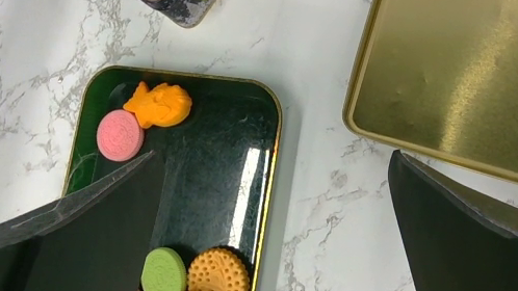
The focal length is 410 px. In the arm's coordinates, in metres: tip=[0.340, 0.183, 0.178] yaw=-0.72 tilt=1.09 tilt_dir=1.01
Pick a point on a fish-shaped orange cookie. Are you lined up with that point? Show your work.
Fish-shaped orange cookie: pixel (163, 106)
Spot straight below the gripper: (338, 178)
Offset right in the image ≈ -0.136 m
Offset up in the image ≈ 0.058 m
Image right, in the arm's axes = (cos(yaw), sin(yaw)) = (cos(-0.72), sin(-0.72)) = (0.752, -0.659)
Image up, in the arm's axes = (-sin(yaw), cos(yaw)) = (0.659, 0.752)
Move = offset right * image right + offset up * image up = -0.136 * (0.752, -0.659) + 0.058 * (0.659, 0.752) = (-0.064, 0.133) m
Goal = tip + move = (0.340, 0.183) + (-0.064, 0.133) = (0.276, 0.316) m
Length of the move = sqrt((-0.064)^2 + 0.133^2) = 0.148 m
Lined up (within 0.02 m)? 0.148 >= 0.02, so no
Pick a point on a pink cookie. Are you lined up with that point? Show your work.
Pink cookie: pixel (120, 135)
Spot straight below the gripper: (338, 178)
Offset right in the image ≈ -0.185 m
Offset up in the image ≈ 0.038 m
Image right, in the arm's axes = (cos(yaw), sin(yaw)) = (cos(-0.72), sin(-0.72)) = (0.752, -0.659)
Image up, in the arm's axes = (-sin(yaw), cos(yaw)) = (0.659, 0.752)
Move = offset right * image right + offset up * image up = -0.185 * (0.752, -0.659) + 0.038 * (0.659, 0.752) = (-0.114, 0.150) m
Goal = tip + move = (0.340, 0.183) + (-0.114, 0.150) = (0.226, 0.333) m
Length of the move = sqrt((-0.114)^2 + 0.150^2) = 0.188 m
Lined up (within 0.02 m)? 0.188 >= 0.02, so no
